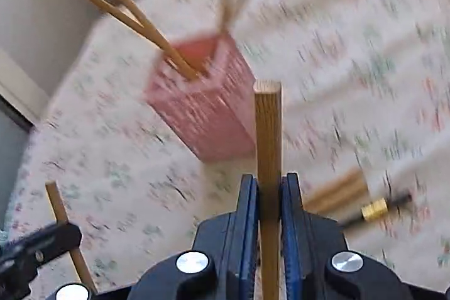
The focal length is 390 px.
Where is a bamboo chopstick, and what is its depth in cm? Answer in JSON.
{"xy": [271, 280], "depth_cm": 12.6}
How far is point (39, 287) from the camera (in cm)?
34.4
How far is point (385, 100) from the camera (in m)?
0.349
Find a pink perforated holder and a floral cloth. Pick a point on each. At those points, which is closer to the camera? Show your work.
Pink perforated holder: pixel (208, 112), depth ≈ 32.0 cm
Floral cloth: pixel (383, 70), depth ≈ 37.2 cm
Depths: 32.0 < 37.2
Closer to the camera: pink perforated holder
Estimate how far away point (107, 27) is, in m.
0.637
